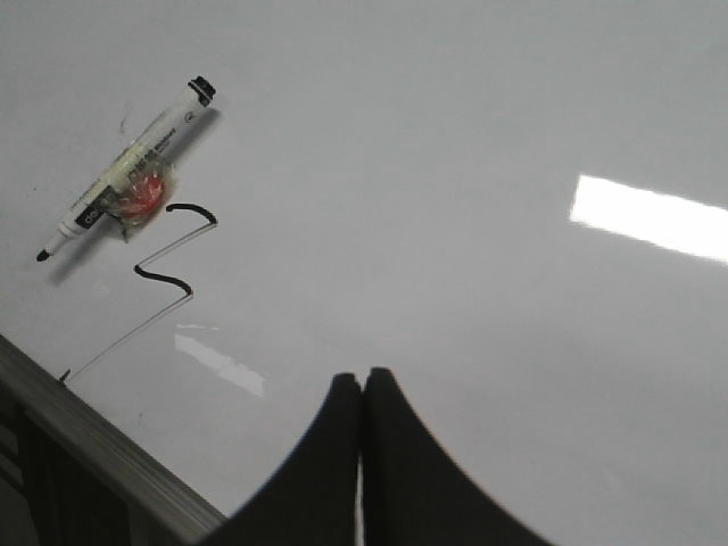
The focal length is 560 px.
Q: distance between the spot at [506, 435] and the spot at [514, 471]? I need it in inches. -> ~0.5 inches.
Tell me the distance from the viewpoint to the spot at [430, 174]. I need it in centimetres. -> ~27.8 centimetres.
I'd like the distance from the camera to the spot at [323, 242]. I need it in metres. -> ~0.287 metres.
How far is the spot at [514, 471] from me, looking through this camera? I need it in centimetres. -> ~22.2 centimetres.
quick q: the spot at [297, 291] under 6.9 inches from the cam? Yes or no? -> No.
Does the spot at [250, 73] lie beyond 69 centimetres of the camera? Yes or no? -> No.
